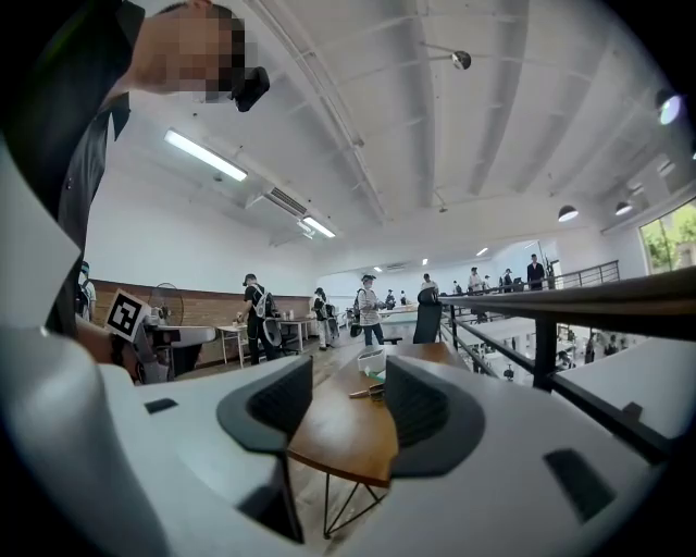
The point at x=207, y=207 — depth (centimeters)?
247.3 cm

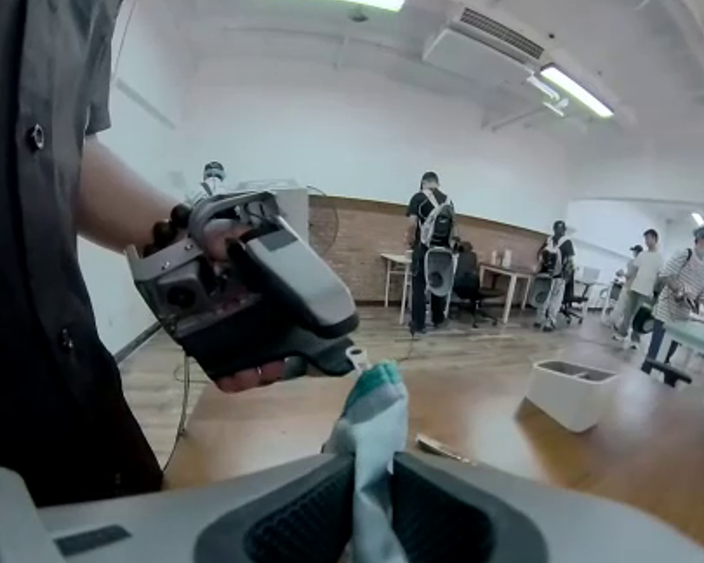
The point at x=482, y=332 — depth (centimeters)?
278.4 cm

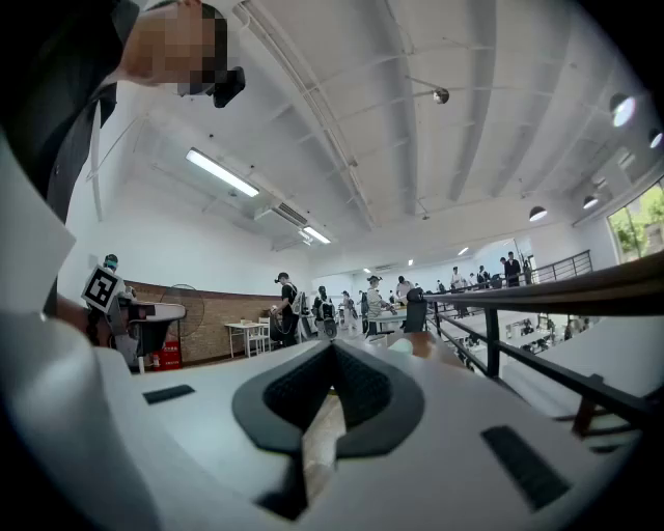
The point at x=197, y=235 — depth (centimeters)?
249.5 cm

